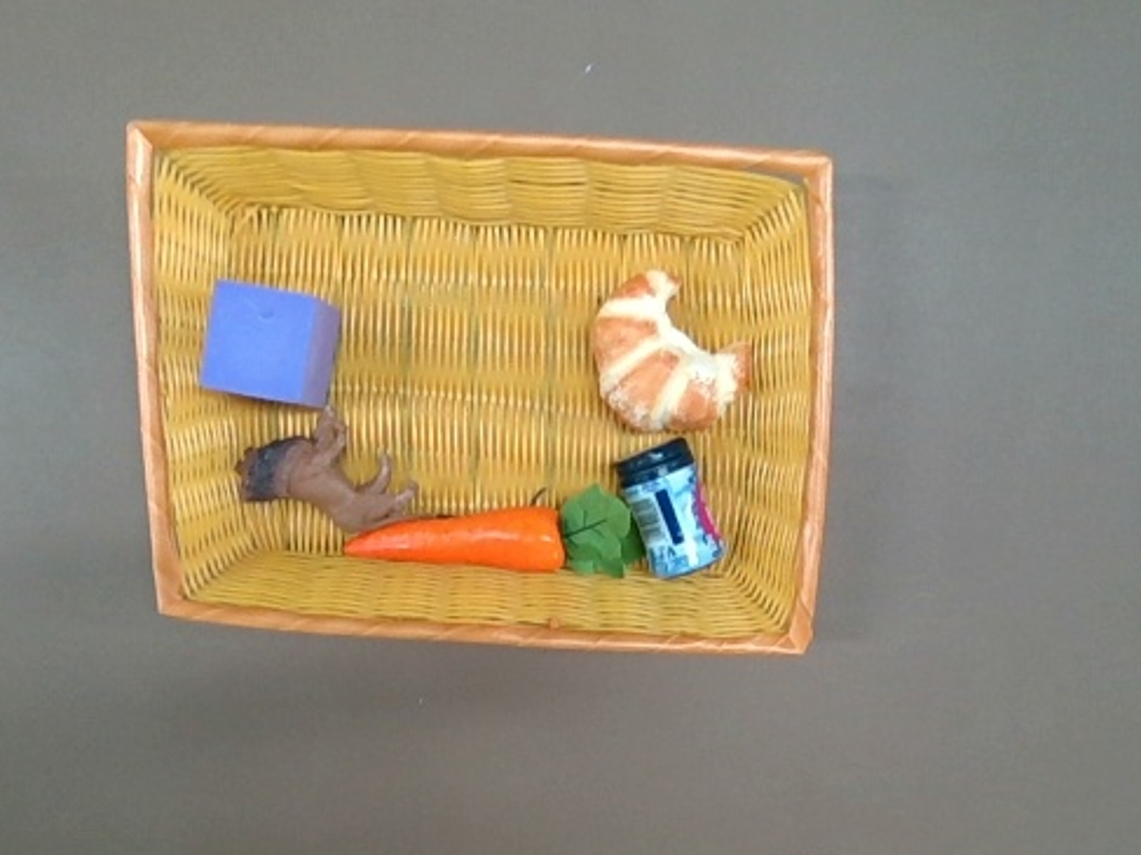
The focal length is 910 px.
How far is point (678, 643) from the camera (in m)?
0.546
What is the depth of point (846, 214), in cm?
56.2
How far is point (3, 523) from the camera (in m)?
0.600
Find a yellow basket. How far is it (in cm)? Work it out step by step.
Position in the image: (169, 378)
Edge pixels: (140, 377), (830, 402)
Size in the image = sqrt((830 - 140)^2 + (402 - 377)^2) = 690 px
True size: about 39.4 cm
Distance from the camera = focal length * true size / size in the image = 910 * 39.4 / 690 = 52.0 cm
